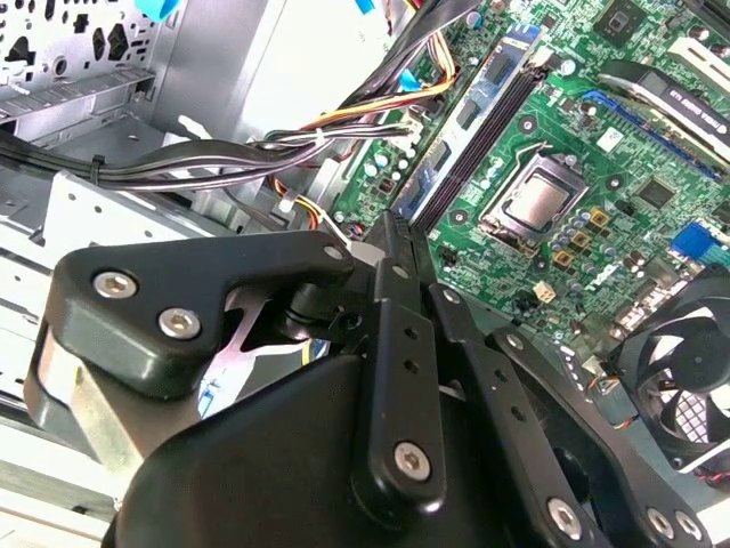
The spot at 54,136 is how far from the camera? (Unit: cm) 23.0 cm
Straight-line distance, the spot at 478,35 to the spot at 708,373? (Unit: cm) 23.1 cm
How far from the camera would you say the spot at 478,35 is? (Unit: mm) 262 mm
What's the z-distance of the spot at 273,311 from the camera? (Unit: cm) 11.2 cm
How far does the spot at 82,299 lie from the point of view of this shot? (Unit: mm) 69 mm
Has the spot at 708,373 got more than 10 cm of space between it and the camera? yes
